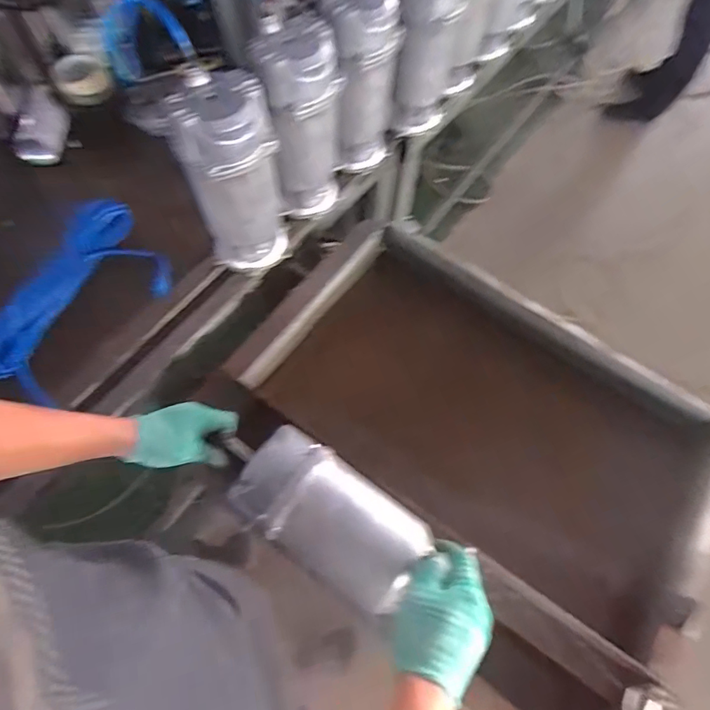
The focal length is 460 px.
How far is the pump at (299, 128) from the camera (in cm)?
79.1
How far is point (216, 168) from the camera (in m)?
0.673
